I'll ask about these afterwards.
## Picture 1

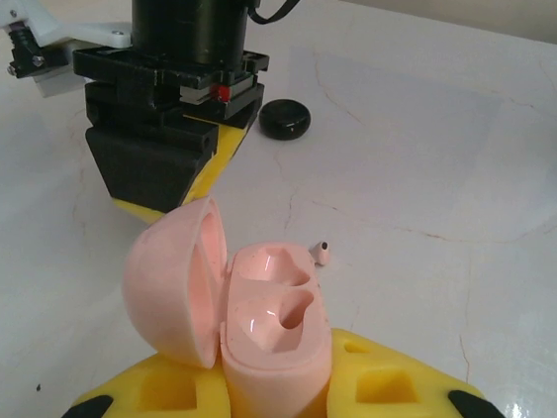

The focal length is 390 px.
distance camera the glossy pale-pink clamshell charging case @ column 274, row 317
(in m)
0.079 m
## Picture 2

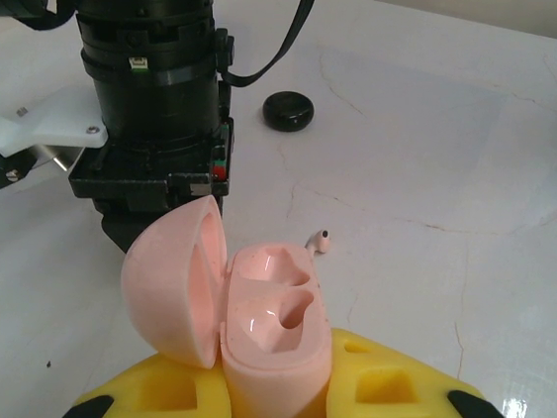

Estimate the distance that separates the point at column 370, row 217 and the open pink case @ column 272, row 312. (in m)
0.230 m
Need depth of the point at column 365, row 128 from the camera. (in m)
0.376 m
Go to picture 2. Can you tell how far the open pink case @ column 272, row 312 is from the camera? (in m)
0.079 m
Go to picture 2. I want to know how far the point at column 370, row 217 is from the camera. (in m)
0.297 m
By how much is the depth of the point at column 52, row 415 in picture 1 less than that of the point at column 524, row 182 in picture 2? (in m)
0.135 m
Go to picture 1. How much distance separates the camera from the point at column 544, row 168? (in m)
0.345 m
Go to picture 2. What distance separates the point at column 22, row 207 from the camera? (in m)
0.292 m
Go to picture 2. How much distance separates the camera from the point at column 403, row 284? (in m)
0.258 m
